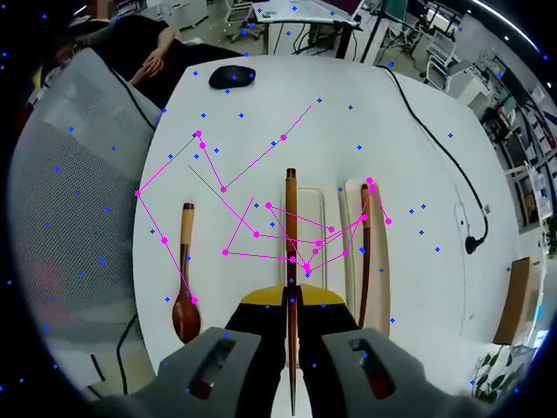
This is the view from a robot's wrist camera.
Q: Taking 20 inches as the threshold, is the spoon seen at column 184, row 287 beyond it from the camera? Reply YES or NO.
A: NO
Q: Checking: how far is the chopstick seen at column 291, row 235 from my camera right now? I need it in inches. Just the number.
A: 5.2
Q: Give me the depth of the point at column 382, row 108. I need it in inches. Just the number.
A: 12.7
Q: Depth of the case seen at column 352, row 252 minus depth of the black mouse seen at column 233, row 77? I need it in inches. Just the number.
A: -3.3
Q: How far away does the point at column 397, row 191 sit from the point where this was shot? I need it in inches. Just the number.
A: 10.0
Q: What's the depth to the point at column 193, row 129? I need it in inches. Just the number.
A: 10.6
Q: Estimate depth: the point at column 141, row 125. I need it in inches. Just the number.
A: 9.9
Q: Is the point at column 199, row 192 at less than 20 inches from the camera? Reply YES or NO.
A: YES
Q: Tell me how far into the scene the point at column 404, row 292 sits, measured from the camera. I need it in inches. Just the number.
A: 8.0
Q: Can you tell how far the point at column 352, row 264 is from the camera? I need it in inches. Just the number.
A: 8.1
